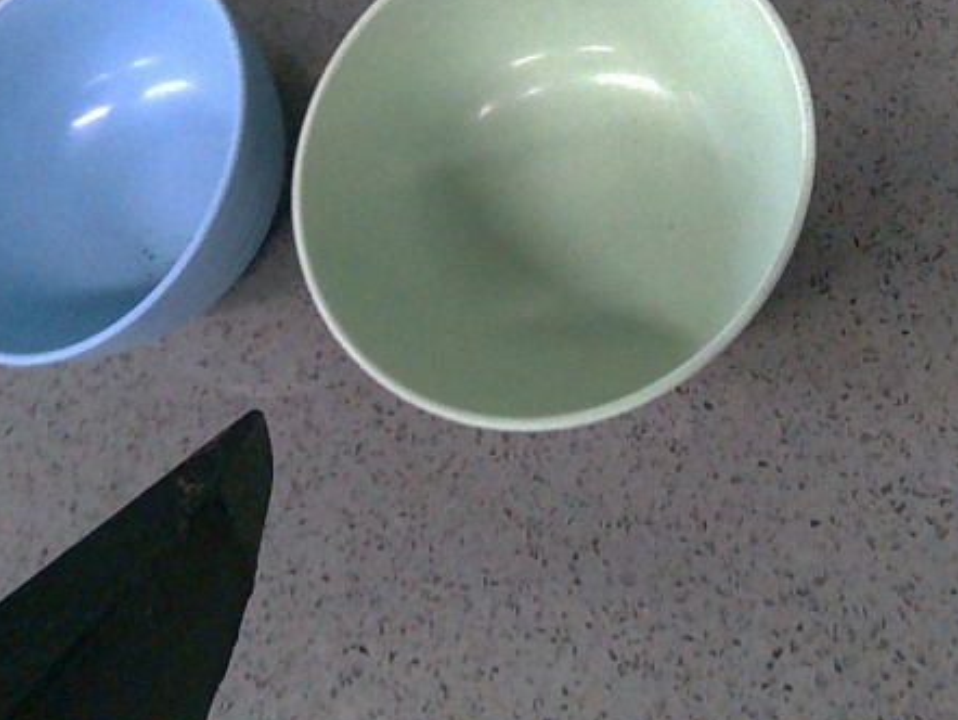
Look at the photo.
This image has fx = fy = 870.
If the camera turned away from the blue bowl at (92, 174) by mistake, from which edge of the view would the blue bowl at (92, 174) leave, left or right?

left

Moving the blue bowl at (92, 174) the least distance sideways to touch a side border, which border, left or right, would it touch?

left

